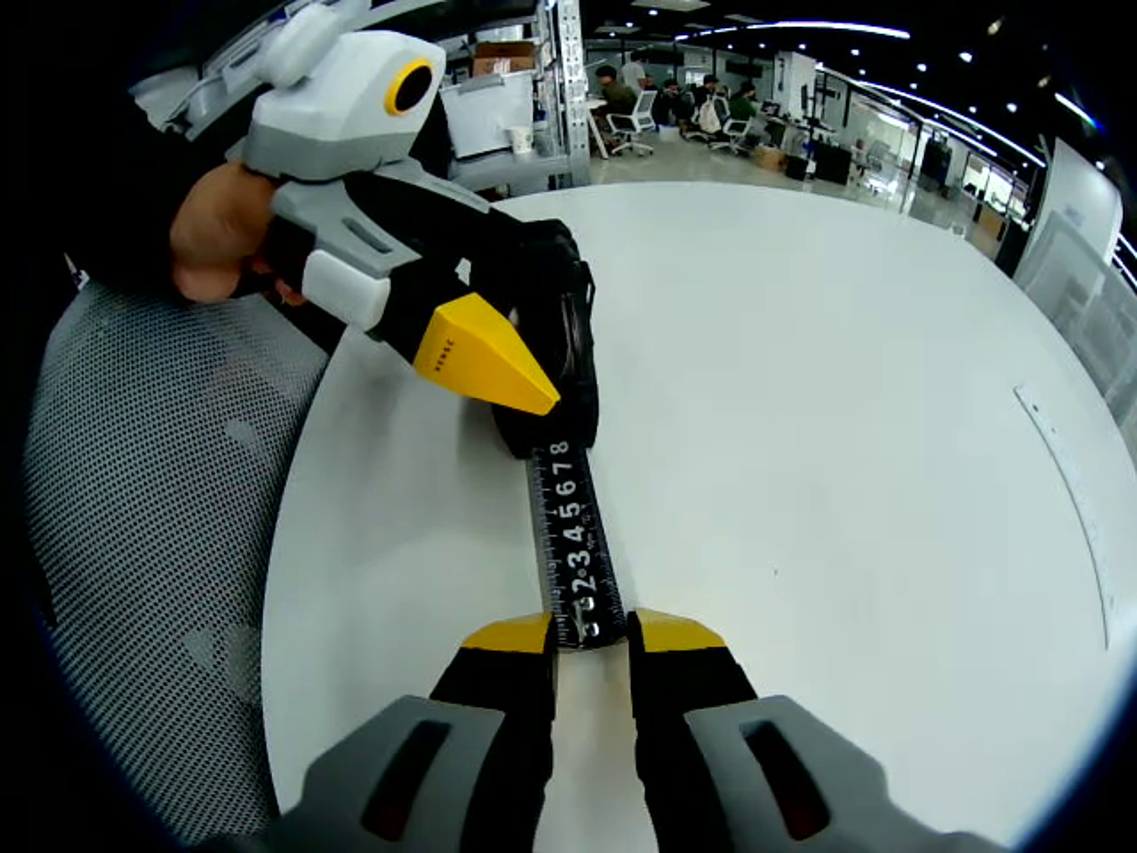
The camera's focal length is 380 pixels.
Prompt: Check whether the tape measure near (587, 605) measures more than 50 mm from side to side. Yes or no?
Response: no

